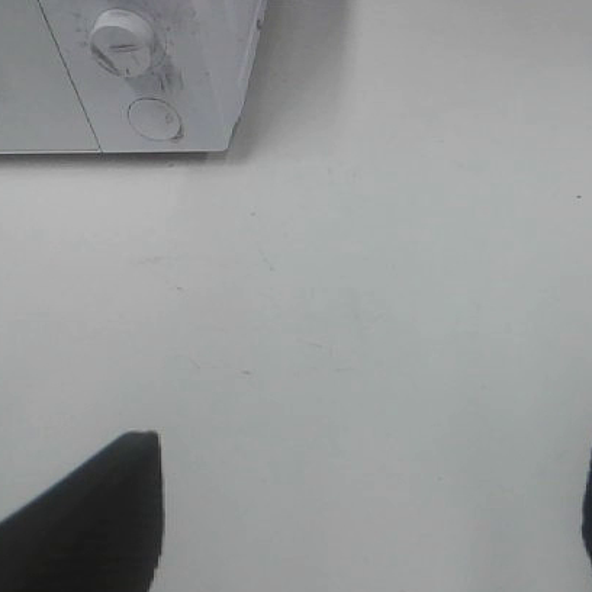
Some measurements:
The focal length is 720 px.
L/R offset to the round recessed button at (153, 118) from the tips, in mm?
left by 143 mm
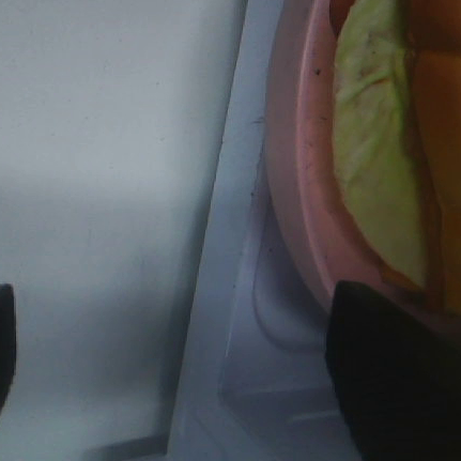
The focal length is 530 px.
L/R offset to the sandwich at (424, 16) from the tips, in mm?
right by 84 mm
